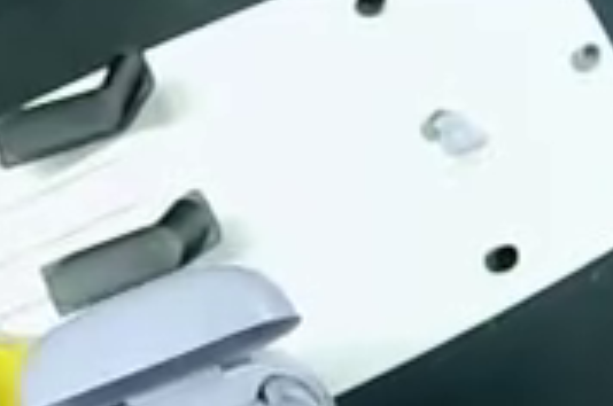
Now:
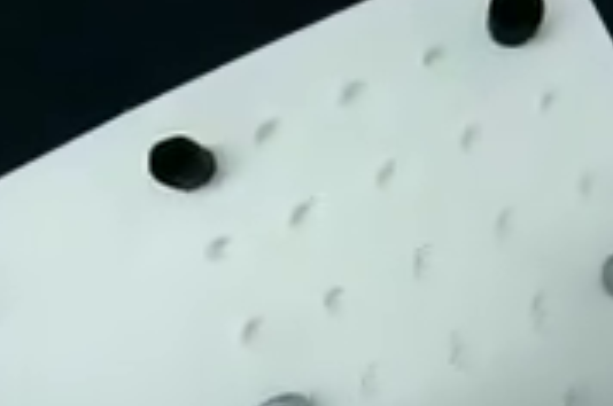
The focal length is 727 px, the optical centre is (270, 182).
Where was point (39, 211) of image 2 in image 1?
[279, 30]
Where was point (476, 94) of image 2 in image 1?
out of view
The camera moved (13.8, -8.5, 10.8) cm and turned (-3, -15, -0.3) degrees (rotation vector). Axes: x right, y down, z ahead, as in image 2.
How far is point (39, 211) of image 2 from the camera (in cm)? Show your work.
Match in image 1: (279, 30)
Lens distortion: too large to triangulate
Depth: about 17.4 cm
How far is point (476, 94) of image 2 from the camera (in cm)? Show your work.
Match in image 1: out of view, so can't triangulate
Depth: about 15.3 cm
